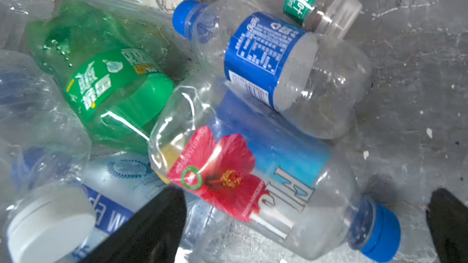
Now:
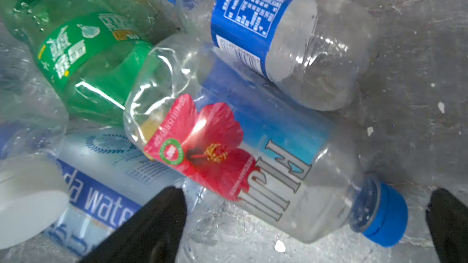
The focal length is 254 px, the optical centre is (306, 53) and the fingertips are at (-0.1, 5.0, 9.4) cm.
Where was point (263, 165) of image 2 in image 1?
[272, 189]
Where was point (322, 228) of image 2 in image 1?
[324, 246]
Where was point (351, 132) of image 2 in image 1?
[349, 156]
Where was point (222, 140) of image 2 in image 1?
[236, 167]
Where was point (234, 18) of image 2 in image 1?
[246, 56]
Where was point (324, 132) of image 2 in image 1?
[324, 158]
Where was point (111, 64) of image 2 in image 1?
[128, 92]
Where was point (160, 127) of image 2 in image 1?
[181, 156]
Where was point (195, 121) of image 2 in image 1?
[213, 150]
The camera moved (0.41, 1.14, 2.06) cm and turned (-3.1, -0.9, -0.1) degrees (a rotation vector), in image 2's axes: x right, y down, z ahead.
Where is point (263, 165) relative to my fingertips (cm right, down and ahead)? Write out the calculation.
Same point in image 1: (272, 189)
Lens distortion: small
With the camera's turn undone = (272, 189) rotated by (3.1, 0.9, 0.1) degrees = (277, 172)
Disparity in x = 277 - 263 = 14 px
Pixels from centre = 277 - 306 = -29 px
Depth = (focal length · move right - pixels from centre · move ahead) / disparity = (254 · 0.41 - (-29) · 2.06) / 14 = (104.14 - (-59.74)) / 14 = 163.88 / 14 = 11.7 cm
Right of the camera ≈ -2.0 cm
Down from the camera ≈ 4.8 cm
From the fingertips = (right, down, depth) - fingertips = (-2.0, 4.8, 11.7) - (-0.1, 5.0, 9.4) = (-1.9, -0.2, 2.3) cm
Between the fingers? no
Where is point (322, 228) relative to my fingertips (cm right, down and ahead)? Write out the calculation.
Same point in image 1: (324, 246)
Lens distortion: small
With the camera's turn undone = (324, 246) rotated by (3.1, 0.9, 0.1) degrees = (327, 225)
Disparity in x = 327 - 322 = 5 px, too small to triangulate
Depth ≈ 12.9 cm
Right of the camera ≈ 0.8 cm
Down from the camera ≈ 8.3 cm
From the fingertips = (right, down, depth) - fingertips = (0.8, 8.3, 12.9) - (-0.1, 5.0, 9.4) = (0.9, 3.3, 3.5) cm
Between the fingers? no
